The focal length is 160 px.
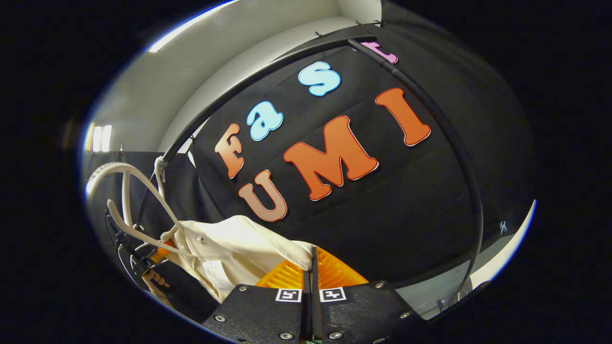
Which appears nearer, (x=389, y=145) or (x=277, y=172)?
(x=389, y=145)

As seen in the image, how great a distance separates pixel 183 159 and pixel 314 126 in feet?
3.937

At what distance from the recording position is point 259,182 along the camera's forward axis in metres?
0.893

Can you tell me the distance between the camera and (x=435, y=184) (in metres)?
0.573

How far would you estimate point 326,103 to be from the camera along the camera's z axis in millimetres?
699

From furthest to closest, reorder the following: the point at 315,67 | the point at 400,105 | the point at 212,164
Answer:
the point at 212,164 → the point at 315,67 → the point at 400,105

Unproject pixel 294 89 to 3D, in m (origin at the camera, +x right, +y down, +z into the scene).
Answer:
(-0.071, -0.560, 0.745)

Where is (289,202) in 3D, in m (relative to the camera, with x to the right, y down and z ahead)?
(-0.098, 0.175, 0.854)

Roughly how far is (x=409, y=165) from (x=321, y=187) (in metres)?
0.465

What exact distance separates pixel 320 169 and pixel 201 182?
1.041 m

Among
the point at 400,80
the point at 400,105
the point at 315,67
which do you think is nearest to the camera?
the point at 400,80

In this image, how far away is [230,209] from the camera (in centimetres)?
103.5

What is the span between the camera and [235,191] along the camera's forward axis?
3.211ft

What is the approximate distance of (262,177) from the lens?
880 mm

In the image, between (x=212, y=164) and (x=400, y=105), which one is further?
(x=212, y=164)

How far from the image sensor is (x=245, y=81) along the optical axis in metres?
0.173

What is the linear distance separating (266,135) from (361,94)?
58.2 centimetres

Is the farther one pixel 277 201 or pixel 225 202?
pixel 225 202

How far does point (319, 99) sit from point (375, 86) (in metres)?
0.311

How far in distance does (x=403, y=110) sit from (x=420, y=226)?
69.9 cm

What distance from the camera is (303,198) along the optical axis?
0.823 m

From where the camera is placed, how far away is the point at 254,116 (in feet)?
2.798

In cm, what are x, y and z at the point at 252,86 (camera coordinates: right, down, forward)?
(-37.9, -70.3, 84.4)
